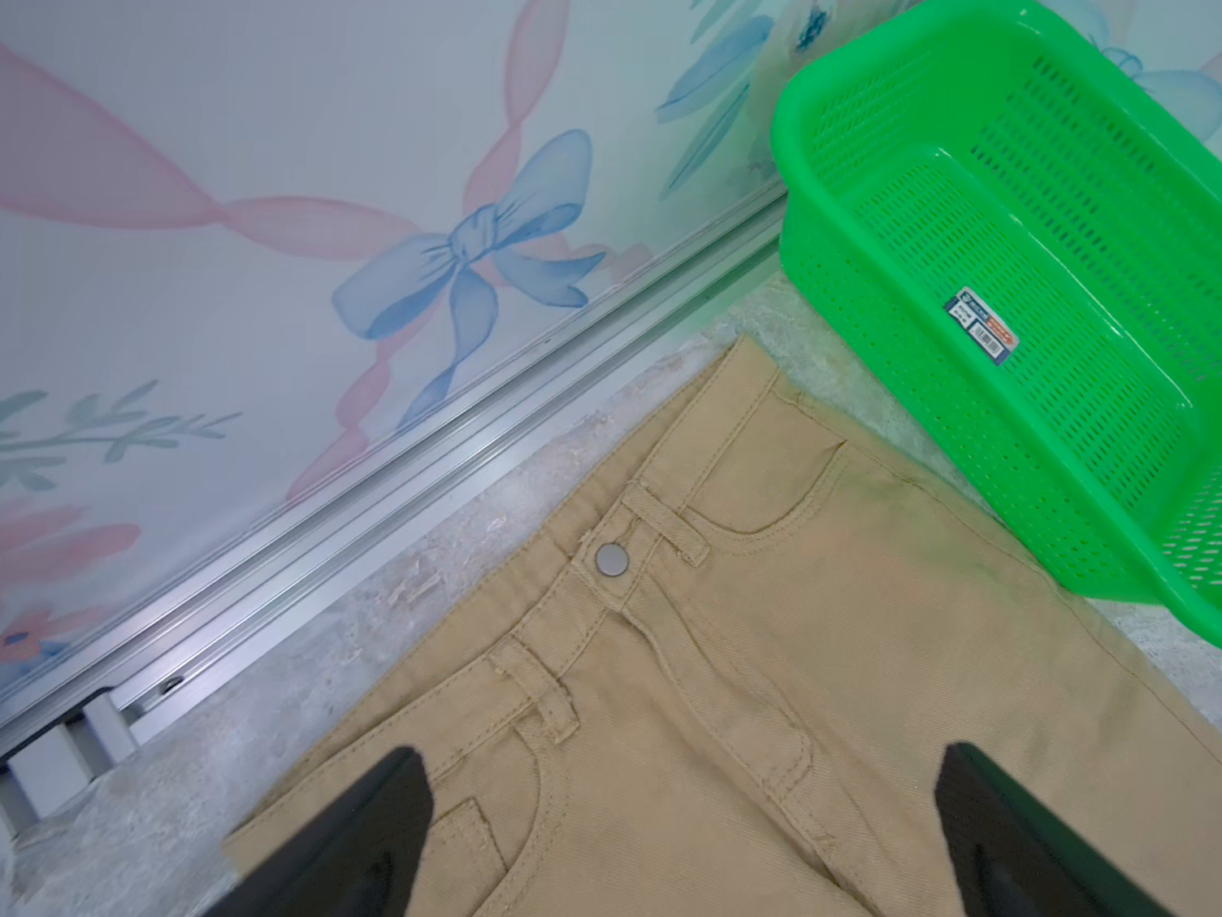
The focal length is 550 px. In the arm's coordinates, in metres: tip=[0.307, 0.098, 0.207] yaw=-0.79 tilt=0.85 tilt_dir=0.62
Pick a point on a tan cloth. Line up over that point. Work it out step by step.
Tan cloth: at (682, 732)
Going straight down, the gripper lands at: (616, 708)
Gap right in the image ≈ 0.034 m
Gap up in the image ≈ -0.011 m
Image right, in the arm's axes = (cos(yaw), sin(yaw)) = (cos(-0.79), sin(-0.79)) = (0.704, -0.710)
Image up, in the arm's axes = (-sin(yaw), cos(yaw)) = (0.710, 0.704)
Move = gap right × image right + gap up × image up = 0.034 × (0.704, -0.710) + (-0.011) × (0.710, 0.704) = (0.016, -0.032) m
New position = tip + move = (0.307, 0.098) + (0.016, -0.032) = (0.323, 0.066) m
Distance to move = √(0.016² + (-0.032)²) = 0.036 m
Already lined up (within 0.02 m)? 0.036 ≥ 0.02, so no
